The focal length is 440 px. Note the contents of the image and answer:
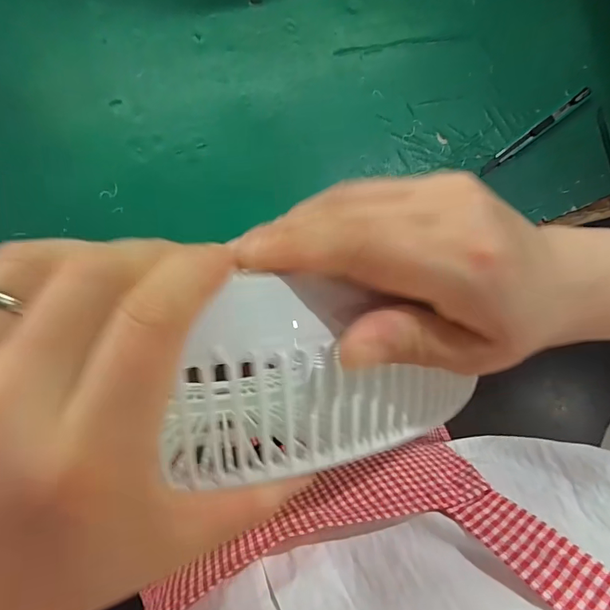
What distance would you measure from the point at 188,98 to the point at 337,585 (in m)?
0.48

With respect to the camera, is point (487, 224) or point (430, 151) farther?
point (430, 151)

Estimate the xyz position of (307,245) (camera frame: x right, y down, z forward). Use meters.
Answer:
(0.001, -0.018, 0.136)

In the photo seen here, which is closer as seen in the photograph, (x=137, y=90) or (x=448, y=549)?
(x=448, y=549)

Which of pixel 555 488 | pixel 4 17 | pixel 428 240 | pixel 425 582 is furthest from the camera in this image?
pixel 4 17

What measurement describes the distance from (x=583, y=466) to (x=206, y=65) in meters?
0.51

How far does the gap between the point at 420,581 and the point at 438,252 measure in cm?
13.8

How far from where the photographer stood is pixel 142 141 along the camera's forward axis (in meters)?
0.48

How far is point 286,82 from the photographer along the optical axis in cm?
50.2

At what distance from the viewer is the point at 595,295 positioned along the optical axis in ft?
0.60

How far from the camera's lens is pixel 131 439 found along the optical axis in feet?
0.35

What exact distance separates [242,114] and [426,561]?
1.514 feet

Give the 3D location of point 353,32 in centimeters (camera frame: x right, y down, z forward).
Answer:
(5.6, -31.3, 51.1)

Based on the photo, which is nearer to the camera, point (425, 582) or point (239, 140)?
point (425, 582)

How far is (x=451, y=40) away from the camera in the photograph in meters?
0.52

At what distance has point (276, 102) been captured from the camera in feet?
1.63

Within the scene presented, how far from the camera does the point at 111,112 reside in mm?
482

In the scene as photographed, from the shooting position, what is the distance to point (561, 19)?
542 millimetres

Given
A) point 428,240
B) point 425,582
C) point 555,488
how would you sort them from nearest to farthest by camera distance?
1. point 428,240
2. point 425,582
3. point 555,488

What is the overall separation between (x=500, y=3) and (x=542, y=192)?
231mm

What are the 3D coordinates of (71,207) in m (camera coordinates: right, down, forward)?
(-0.249, -0.103, 0.473)

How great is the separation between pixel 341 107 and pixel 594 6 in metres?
0.34

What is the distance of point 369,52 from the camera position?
20.09 inches
